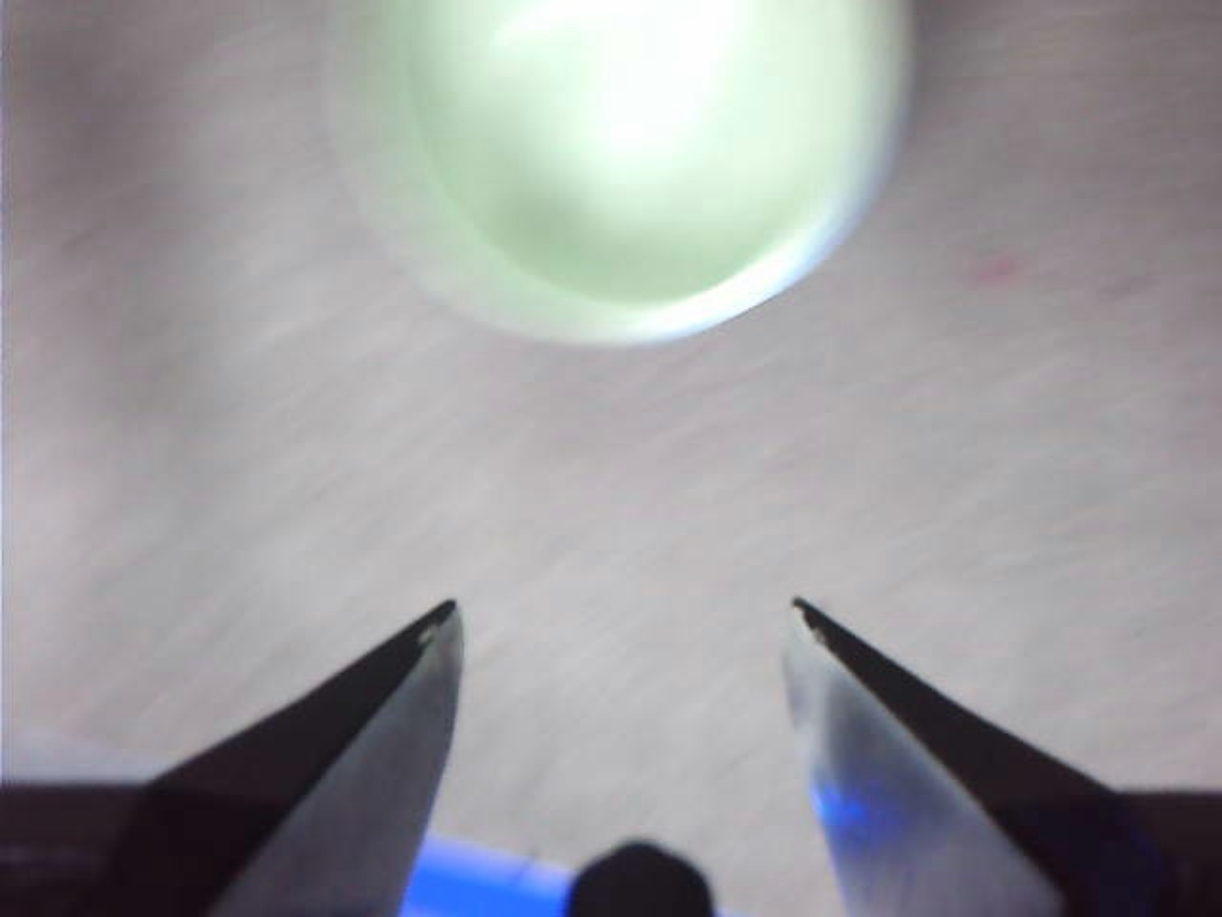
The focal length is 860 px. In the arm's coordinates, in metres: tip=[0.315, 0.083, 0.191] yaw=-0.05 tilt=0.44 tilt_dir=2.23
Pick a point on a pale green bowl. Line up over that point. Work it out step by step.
Pale green bowl: at (600, 170)
Going straight down, the gripper lands at: (771, 510)
Error right in the image ≈ -0.055 m
Error up in the image ≈ 0.113 m
Image right, in the arm's axes = (cos(yaw), sin(yaw)) = (cos(-0.05), sin(-0.05)) = (0.999, -0.050)
Image up, in the arm's axes = (-sin(yaw), cos(yaw)) = (0.050, 0.999)
Move = error right × image right + error up × image up = -0.055 × (0.999, -0.050) + 0.113 × (0.050, 0.999) = (-0.049, 0.116) m
Target = tip + move = (0.315, 0.083) + (-0.049, 0.116) = (0.266, 0.199) m
Length of the move = √((-0.049)² + 0.116²) = 0.126 m
Lined up to begin with (within 0.02 m)? 0.126 ≥ 0.02, so no
